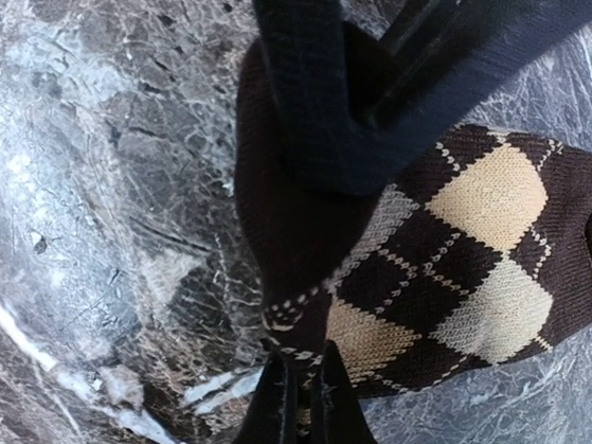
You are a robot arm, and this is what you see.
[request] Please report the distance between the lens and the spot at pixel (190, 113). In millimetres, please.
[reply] From the lens, the spot at pixel (190, 113) is about 87 mm away.
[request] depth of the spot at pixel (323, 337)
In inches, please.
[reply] The camera sees the spot at pixel (323, 337) at a depth of 3 in.
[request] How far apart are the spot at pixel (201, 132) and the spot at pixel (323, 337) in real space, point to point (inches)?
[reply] The distance from the spot at pixel (201, 132) to the spot at pixel (323, 337) is 2 in.
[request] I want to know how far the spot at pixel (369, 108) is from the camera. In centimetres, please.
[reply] The spot at pixel (369, 108) sits 5 cm from the camera.
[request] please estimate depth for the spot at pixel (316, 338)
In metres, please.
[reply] The spot at pixel (316, 338) is at a depth of 0.07 m.
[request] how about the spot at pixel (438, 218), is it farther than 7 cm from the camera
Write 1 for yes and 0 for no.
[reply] 1
